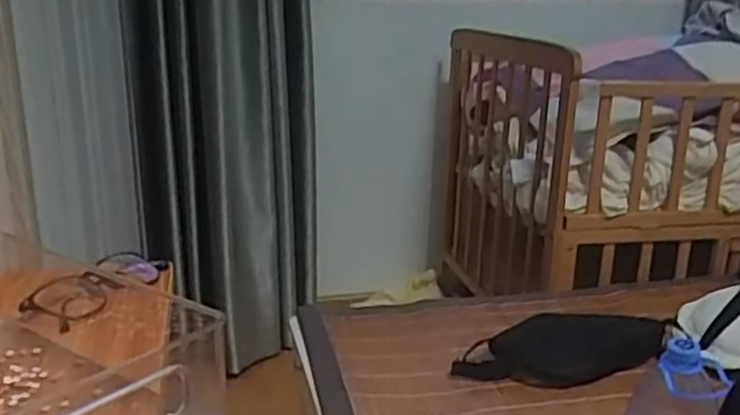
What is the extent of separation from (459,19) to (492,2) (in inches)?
3.96

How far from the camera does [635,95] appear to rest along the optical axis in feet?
4.493

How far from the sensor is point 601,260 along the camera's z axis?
145.8 cm

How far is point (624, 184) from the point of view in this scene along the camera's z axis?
4.662 ft

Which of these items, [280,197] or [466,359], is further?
[280,197]

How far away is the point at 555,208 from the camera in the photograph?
4.700 feet

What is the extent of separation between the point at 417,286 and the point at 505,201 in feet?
1.647

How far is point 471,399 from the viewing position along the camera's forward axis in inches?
42.95

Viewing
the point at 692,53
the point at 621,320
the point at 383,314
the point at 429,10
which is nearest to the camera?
the point at 621,320

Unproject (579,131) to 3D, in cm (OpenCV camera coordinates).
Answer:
(38.6, -14.1, 138.2)

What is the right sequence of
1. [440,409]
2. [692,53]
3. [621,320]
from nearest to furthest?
[440,409]
[621,320]
[692,53]

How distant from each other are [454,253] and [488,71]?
20.66 inches

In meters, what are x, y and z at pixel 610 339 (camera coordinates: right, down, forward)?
(0.375, 0.207, 1.171)

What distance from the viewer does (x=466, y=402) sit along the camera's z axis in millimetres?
1084

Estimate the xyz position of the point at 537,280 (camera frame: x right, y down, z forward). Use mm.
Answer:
(332, 145, 1484)

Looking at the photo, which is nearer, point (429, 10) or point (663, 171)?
point (663, 171)

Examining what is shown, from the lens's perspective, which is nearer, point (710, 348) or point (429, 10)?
point (710, 348)

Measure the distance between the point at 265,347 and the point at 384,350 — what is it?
898 millimetres

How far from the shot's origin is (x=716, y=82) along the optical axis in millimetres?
1430

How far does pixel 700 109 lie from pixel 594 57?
24.1 cm

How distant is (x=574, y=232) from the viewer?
4.745ft

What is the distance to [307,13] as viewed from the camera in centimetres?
169.7

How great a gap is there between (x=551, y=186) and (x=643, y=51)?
37.2 centimetres
